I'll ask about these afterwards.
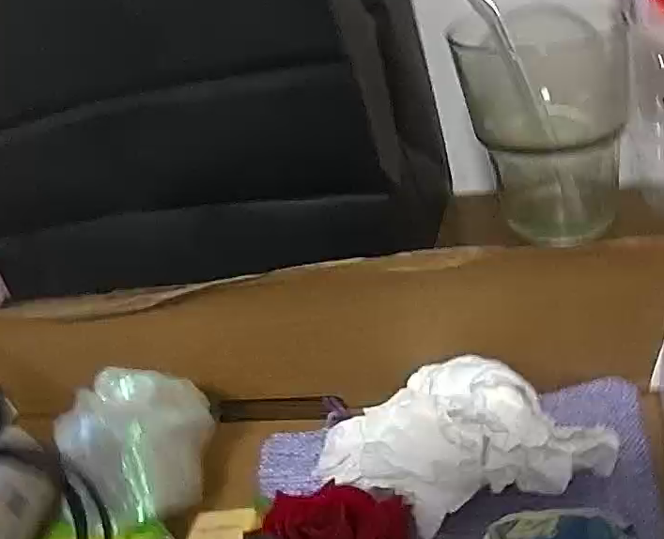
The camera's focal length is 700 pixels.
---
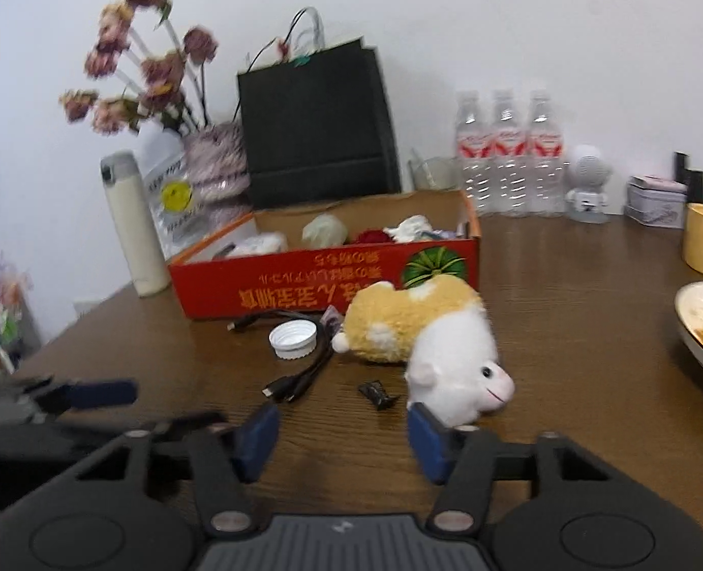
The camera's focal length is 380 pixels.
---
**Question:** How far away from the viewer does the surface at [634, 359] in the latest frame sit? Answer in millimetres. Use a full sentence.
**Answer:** From the lens, the surface at [634, 359] in the latest frame is about 226mm away.

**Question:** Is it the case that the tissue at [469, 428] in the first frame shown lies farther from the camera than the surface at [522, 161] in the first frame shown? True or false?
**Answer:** False

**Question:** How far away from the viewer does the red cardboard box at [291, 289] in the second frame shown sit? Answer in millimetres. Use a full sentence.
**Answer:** Measured from the camera, the red cardboard box at [291, 289] in the second frame shown is 361mm away.

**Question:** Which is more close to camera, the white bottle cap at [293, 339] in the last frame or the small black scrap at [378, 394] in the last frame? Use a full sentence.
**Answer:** Checking the white bottle cap at [293, 339] in the last frame against the small black scrap at [378, 394] in the last frame, the one with less depth is the small black scrap.

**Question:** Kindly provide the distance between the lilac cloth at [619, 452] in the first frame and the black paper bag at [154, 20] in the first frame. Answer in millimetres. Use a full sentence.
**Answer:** The Euclidean distance from the lilac cloth at [619, 452] in the first frame to the black paper bag at [154, 20] in the first frame measures 245mm.

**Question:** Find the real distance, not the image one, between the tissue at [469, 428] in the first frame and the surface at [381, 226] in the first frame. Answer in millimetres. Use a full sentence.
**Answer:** As the crow flies, the tissue at [469, 428] in the first frame to the surface at [381, 226] in the first frame is 120mm.

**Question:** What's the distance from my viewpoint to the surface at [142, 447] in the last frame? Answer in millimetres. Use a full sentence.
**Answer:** The surface at [142, 447] in the last frame has a depth from the camera of 74mm.

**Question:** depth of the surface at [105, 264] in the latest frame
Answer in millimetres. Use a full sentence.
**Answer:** The surface at [105, 264] in the latest frame appears at a camera distance of 1009mm.

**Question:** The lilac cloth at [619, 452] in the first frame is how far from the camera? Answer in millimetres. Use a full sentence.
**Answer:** The distance between the camera and the lilac cloth at [619, 452] in the first frame comes out to 211mm.

